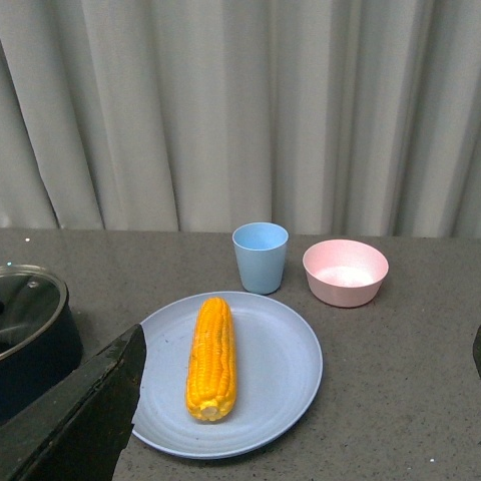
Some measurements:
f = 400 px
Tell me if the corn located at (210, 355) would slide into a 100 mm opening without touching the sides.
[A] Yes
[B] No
[A]
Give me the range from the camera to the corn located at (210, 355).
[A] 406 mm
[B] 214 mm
[A]
